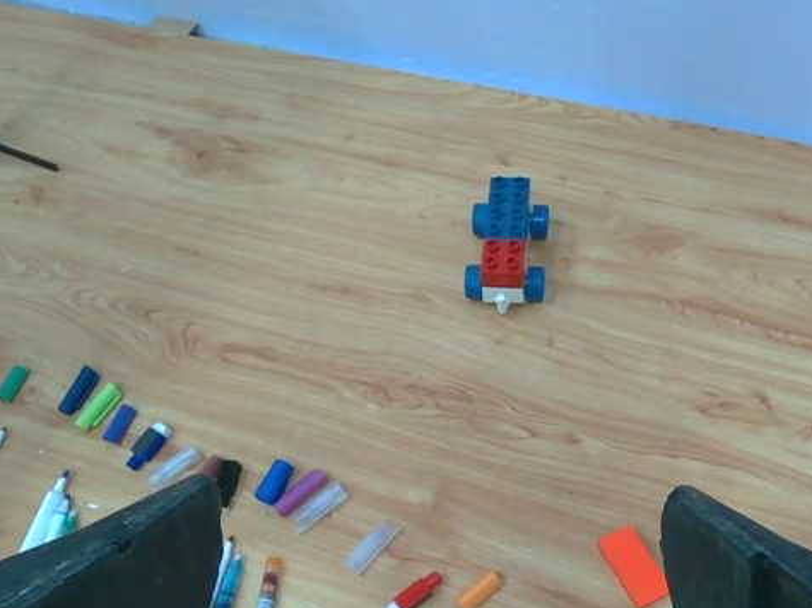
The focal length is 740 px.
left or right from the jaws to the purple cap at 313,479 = left
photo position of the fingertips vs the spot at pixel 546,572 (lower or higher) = higher
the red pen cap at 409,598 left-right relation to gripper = left
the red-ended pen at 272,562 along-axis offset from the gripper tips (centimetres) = 15.6
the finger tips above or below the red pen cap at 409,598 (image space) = above
